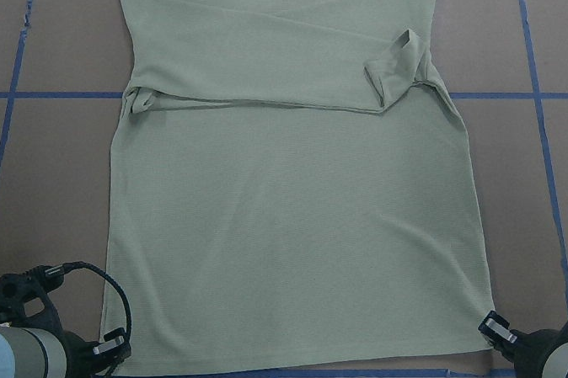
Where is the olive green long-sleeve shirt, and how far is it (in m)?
(329, 210), 0.835 m
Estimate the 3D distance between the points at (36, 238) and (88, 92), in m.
0.232
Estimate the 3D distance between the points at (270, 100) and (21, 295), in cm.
44.0
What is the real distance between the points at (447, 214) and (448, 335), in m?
0.167
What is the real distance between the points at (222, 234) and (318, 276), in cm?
14.6
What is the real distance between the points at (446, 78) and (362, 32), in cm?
15.0
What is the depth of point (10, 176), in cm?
85.1
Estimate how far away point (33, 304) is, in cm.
78.7
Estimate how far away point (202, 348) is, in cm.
76.3
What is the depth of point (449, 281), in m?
0.789
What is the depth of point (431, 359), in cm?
76.7
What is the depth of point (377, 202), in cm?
83.7
